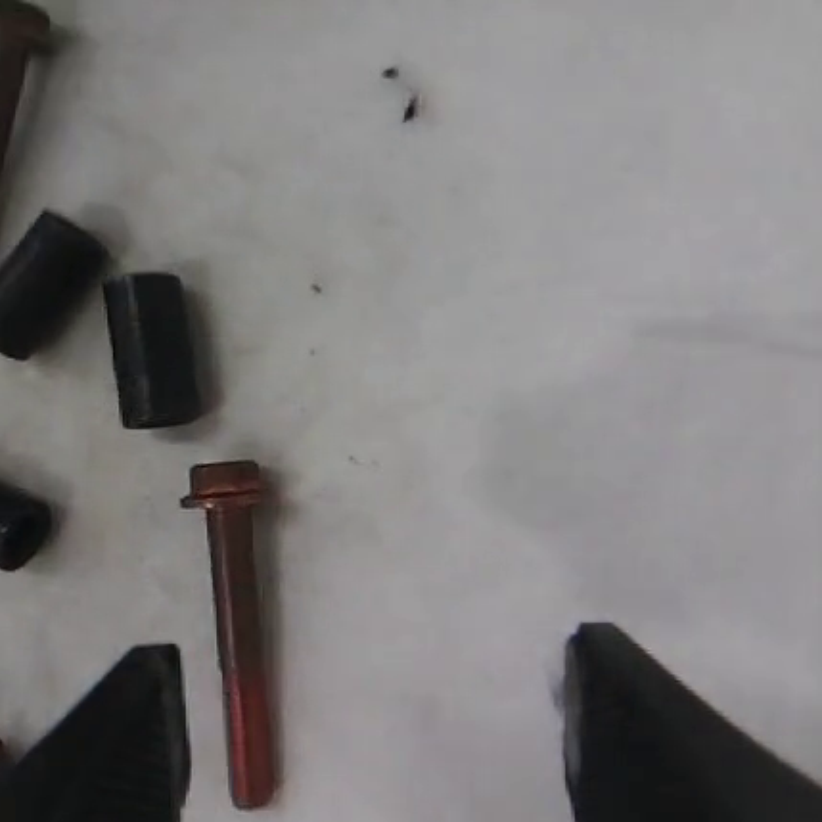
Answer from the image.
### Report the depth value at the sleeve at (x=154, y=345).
21.6 cm.

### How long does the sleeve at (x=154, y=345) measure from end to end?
3.6 cm.

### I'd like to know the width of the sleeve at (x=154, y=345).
1.9 cm.

